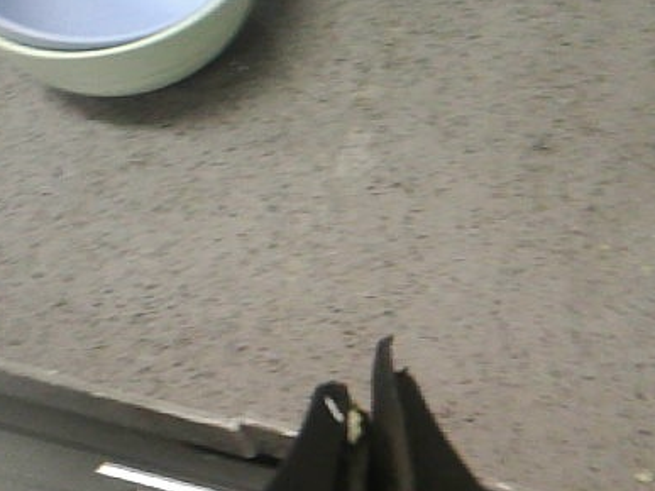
Estimate depth: pixel (628, 180). Use centimetres. 32.7 centimetres
What's the distance to pixel (584, 395) from the camera position (centimetres)? 28.7 centimetres
Can you measure pixel (564, 264) to pixel (305, 102) (centimetres)? 13.4 centimetres
